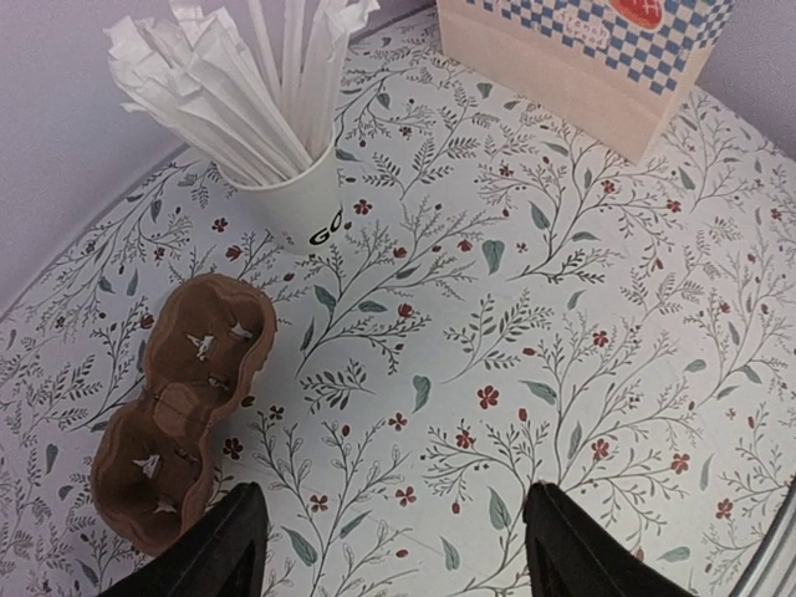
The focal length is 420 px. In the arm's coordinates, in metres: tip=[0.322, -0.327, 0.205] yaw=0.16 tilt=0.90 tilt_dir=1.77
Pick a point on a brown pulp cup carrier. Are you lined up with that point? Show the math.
Brown pulp cup carrier: at (212, 341)
Going straight down, the gripper lands at: (413, 494)
Error right in the picture ≈ -0.166 m
Error up in the picture ≈ 0.117 m
Picture right, in the arm's axes = (cos(yaw), sin(yaw)) = (cos(0.16), sin(0.16)) = (0.987, 0.159)
Picture up, in the arm's axes = (-sin(yaw), cos(yaw)) = (-0.159, 0.987)
Move = error right × picture right + error up × picture up = -0.166 × (0.987, 0.159) + 0.117 × (-0.159, 0.987) = (-0.182, 0.089) m
Goal = tip + move = (0.322, -0.327) + (-0.182, 0.089) = (0.140, -0.238) m
Distance to move = √((-0.182)² + 0.089²) = 0.203 m
Lined up (within 0.02 m)? 0.203 ≥ 0.02, so no
